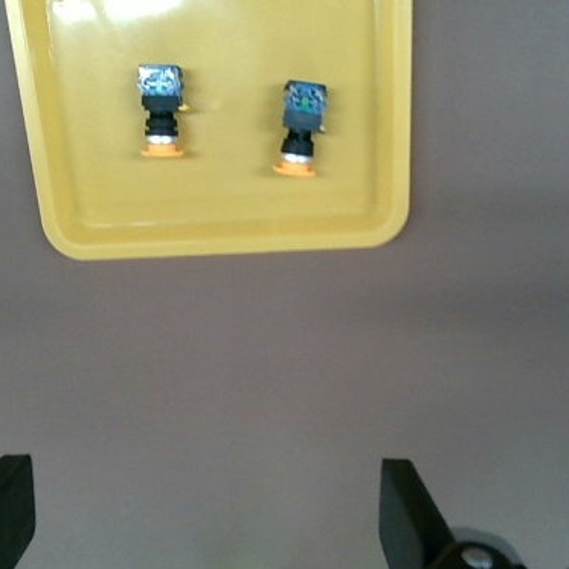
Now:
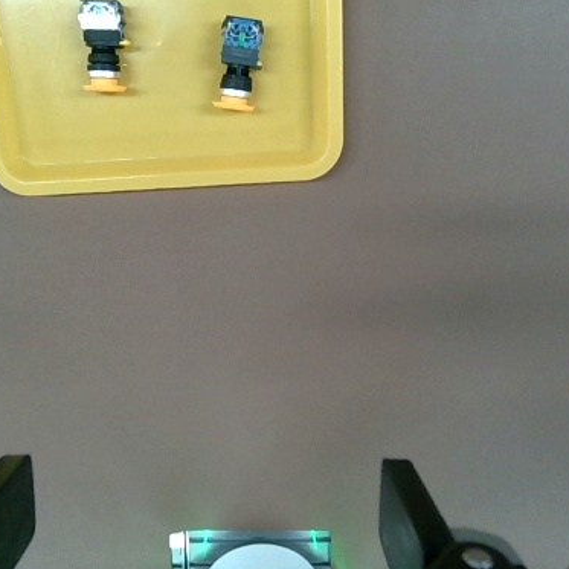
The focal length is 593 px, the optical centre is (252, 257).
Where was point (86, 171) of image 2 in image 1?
[141, 234]
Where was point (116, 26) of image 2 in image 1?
[175, 91]
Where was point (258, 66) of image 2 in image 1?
[321, 130]
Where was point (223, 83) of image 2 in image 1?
[284, 147]
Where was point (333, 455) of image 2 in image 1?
hidden
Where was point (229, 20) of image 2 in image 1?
[292, 84]
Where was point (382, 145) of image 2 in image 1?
[448, 210]
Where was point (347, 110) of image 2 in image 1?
[412, 174]
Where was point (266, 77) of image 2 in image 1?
[328, 140]
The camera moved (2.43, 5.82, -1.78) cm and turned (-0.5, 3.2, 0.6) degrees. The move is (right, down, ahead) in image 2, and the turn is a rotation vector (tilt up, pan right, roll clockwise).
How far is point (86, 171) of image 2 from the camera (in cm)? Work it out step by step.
Match in image 1: (141, 234)
Lens distortion: small
With the camera's turn undone = (141, 234) rotated by (0.5, -3.2, -0.6) degrees = (106, 230)
Parallax in y = 230 − 171 = 59 px
Pixels from centre = 230 − 257 = -27 px
Depth = (focal length × move down − pixels from centre × move ahead) ÷ parallax = (593 × 5.82 − (-27) × (-1.78)) ÷ 59 = (3451.26 − 48.06) ÷ 59 = 3403.2 ÷ 59 = 57.7 cm
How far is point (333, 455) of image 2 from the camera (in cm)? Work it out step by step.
Match in image 1: hidden, so can't triangulate
Depth ≈ 68.3 cm
